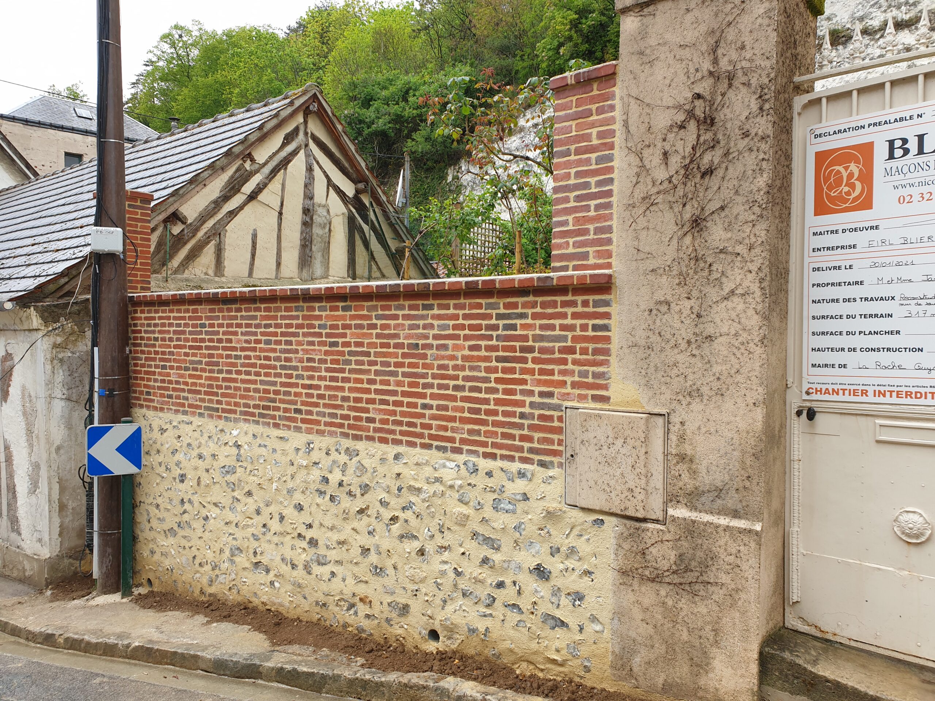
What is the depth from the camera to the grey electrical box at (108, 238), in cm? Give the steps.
Opposite edges: (91, 239), (123, 239)
Actual span parallel to the image plane ≈ 29.2 cm
Span in pixels = 123 - 91 = 32 px
Focal length ≈ 660 px
Depth = focal length × actual span / span in pixels = 660 × 29.2 / 32 = 602.2 cm
